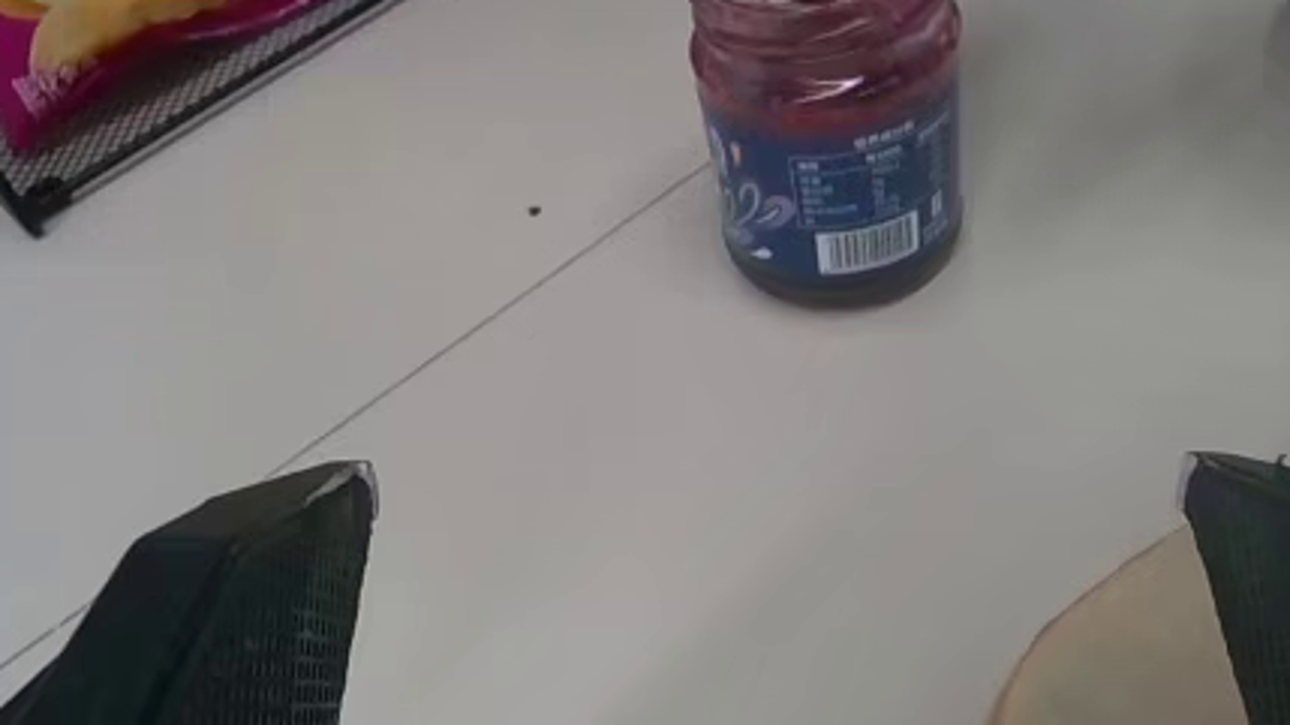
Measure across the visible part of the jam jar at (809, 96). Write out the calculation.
Real size ≈ 5.4 cm
Edges: (700, 102), (956, 90)
Size in pixels = √((956 - 700)² + (102 - 90)²) = 256 px
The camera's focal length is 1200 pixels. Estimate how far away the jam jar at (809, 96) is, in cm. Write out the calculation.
Distance = focal length · real size / size in pixels = 1200 · 5.4 / 256 = 25.3 cm
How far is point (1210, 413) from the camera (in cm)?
24.6
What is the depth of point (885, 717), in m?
0.21
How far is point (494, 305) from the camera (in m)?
0.31
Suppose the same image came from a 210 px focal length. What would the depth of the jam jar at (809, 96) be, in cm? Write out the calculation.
Distance = focal length · real size / size in pixels = 210 · 5.4 / 256 = 4.4 cm
